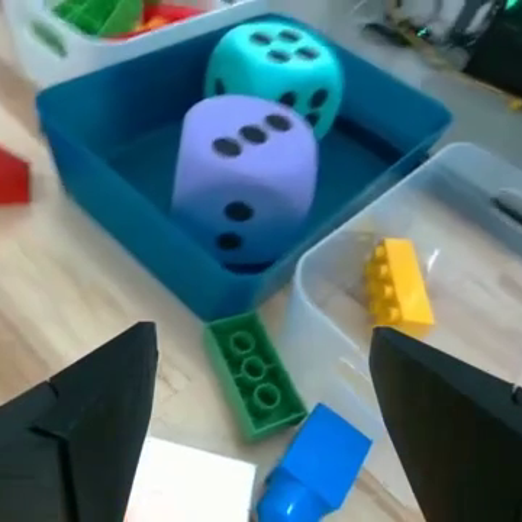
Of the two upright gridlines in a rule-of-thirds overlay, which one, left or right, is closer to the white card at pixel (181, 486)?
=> left
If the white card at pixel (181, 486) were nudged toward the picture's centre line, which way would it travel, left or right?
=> right
